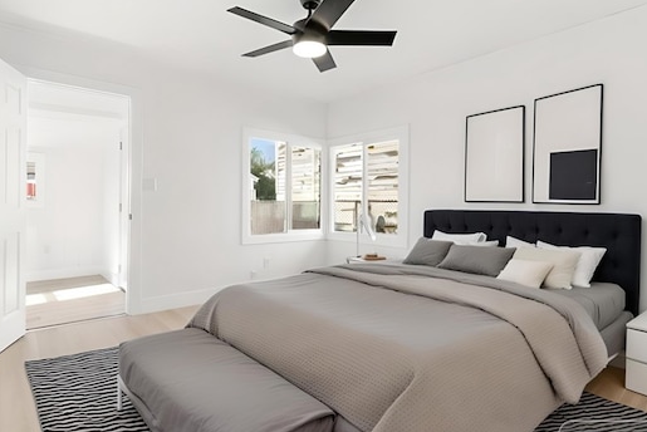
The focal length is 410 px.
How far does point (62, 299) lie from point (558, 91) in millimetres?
5421

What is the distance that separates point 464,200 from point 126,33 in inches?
136

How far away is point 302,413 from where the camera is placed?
4.96 ft

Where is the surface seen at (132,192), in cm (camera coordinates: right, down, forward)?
(-188, -23, 394)

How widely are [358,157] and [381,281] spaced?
111 inches

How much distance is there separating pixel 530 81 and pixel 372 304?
254 centimetres

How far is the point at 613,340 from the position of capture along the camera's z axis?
2.67m

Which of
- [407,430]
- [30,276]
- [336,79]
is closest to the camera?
[407,430]

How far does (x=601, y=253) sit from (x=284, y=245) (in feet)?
11.1

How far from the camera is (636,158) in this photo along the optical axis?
2952mm

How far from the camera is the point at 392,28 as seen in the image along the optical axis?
324 centimetres

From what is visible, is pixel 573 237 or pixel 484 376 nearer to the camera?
pixel 484 376

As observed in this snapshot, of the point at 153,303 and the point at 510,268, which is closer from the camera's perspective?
the point at 510,268

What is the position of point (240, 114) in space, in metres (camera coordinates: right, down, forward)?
(-0.99, -1.20, 4.76)

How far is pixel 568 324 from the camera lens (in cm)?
221

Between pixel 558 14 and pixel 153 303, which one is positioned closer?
pixel 558 14

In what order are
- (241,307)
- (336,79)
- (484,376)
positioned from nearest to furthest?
1. (484,376)
2. (241,307)
3. (336,79)

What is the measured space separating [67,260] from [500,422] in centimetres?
605

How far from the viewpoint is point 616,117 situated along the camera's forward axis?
304 cm

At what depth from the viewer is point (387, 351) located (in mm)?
1646

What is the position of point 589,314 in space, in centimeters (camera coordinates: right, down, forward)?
(158, 58, 249)

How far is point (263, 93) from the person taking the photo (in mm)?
4961

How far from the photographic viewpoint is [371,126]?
5.01 meters
